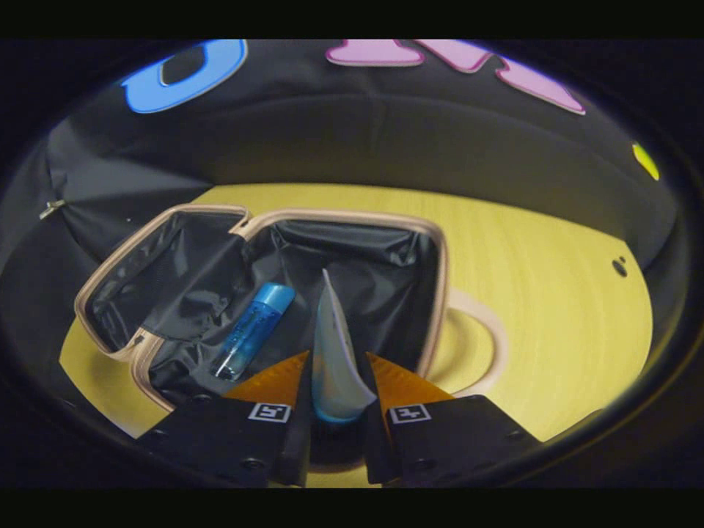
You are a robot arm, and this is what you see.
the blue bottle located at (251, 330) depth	19 centimeters.
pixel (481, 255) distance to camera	28 centimeters.
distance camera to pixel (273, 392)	8 centimeters.
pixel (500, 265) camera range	26 centimeters.
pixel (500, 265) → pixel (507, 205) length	22 centimeters.
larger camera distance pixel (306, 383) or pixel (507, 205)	Pixel (507, 205).
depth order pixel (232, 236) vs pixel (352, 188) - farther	Pixel (352, 188).
